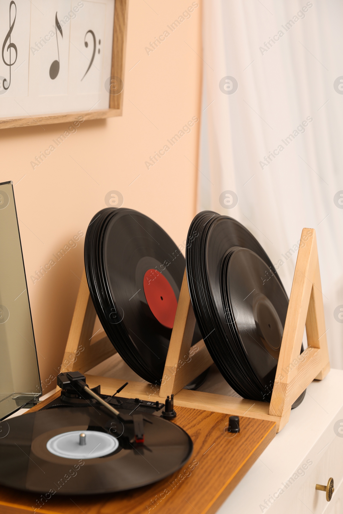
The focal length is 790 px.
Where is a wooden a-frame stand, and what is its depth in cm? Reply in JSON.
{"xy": [201, 357], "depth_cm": 127.1}
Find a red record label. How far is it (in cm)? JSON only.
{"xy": [160, 297], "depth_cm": 130.5}
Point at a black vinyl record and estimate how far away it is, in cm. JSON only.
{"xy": [236, 302], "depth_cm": 115.7}
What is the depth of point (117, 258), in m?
1.214
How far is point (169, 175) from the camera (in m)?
1.672
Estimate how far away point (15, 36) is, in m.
1.120
